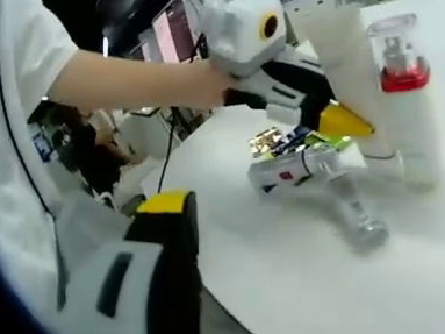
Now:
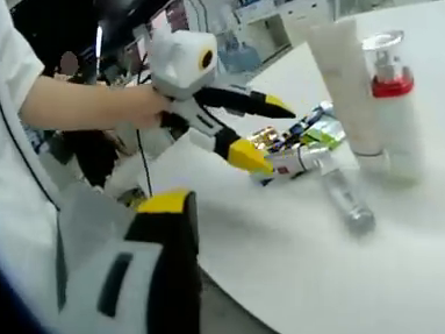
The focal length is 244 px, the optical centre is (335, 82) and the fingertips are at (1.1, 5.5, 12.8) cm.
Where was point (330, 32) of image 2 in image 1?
[331, 19]
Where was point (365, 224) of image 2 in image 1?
[377, 237]
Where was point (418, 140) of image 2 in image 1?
[434, 140]
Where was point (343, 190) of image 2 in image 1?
[352, 198]
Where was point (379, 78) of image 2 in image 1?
[389, 70]
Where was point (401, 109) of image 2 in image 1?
[415, 105]
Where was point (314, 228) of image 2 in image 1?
[320, 241]
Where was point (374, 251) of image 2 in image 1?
[386, 267]
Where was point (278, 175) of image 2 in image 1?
[281, 181]
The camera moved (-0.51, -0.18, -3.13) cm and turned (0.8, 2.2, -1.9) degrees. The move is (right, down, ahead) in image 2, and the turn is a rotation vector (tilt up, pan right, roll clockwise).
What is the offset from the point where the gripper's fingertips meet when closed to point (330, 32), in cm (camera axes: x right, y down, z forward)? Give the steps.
Same point in image 1: (331, 19)
Lens distortion: small
Corrected for the turn = (331, 19) rotated by (-0.8, -2.2, 1.9) degrees = (324, 22)
Shift in y = 22 - 32 = -10 px
Pixels from centre = 22 - 82 = -60 px
Depth = (focal length * move down - pixels from centre * move ahead) / shift = (244 * (-0.18) - (-60) * (-3.13)) / (-10) = (-43.92 - 187.8) / (-10) = -231.72 / (-10) = 23.2 cm
Right of the camera = (x - centre x) * depth / focal length = (330 - 335) * 23.2 / 244 = -0.5 cm
Down from the camera = (y - centre y) * depth / focal length = (32 - 82) * 23.2 / 244 = -4.8 cm
From the fingertips = (right, down, depth) - fingertips = (-0.5, -4.8, 23.2) - (1.1, 5.5, 12.8) = (-1.6, -10.3, 10.4) cm
Between the fingers? no
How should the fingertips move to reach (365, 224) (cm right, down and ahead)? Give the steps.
Same point in image 1: (377, 237)
Lens distortion: too large to triangulate
Depth by eye ~ 22.5 cm
Right of the camera ~ 3.1 cm
Down from the camera ~ 14.9 cm
From the fingertips = (right, down, depth) - fingertips = (3.1, 14.9, 22.5) - (1.1, 5.5, 12.8) = (2.0, 9.4, 9.7) cm
Between the fingers? no
